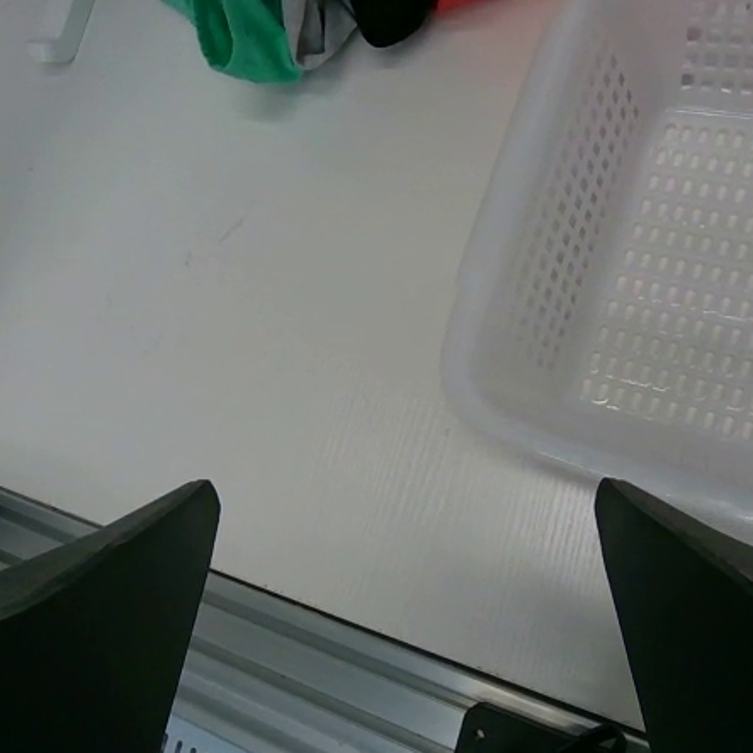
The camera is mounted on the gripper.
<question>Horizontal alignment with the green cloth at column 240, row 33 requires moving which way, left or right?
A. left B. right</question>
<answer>A</answer>
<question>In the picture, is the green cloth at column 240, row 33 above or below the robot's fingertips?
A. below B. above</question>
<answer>B</answer>
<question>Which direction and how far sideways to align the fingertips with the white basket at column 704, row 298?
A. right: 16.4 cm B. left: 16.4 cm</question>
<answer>A</answer>
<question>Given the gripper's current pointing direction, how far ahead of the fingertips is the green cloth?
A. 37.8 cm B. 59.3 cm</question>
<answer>A</answer>
